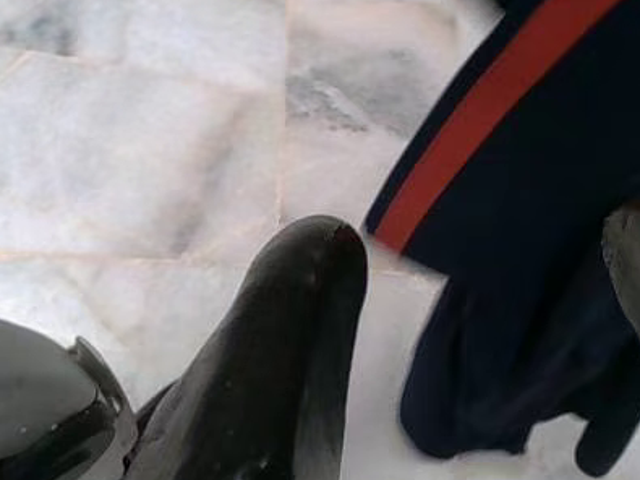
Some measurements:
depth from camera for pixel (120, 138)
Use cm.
approx. 89.4 cm

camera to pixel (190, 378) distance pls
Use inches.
approx. 2.8 in

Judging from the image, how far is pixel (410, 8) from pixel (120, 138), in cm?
approx. 44.6 cm

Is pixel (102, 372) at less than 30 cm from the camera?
nope

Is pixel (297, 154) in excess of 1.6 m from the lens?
nope

